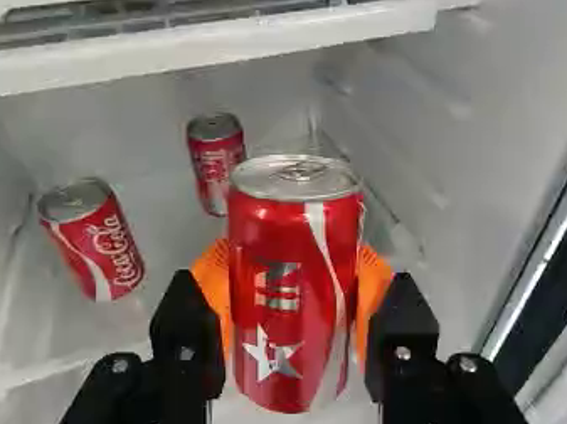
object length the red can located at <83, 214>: 4.2 inches.
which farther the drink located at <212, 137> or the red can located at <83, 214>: The drink.
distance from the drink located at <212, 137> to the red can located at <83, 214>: 5.4 inches.
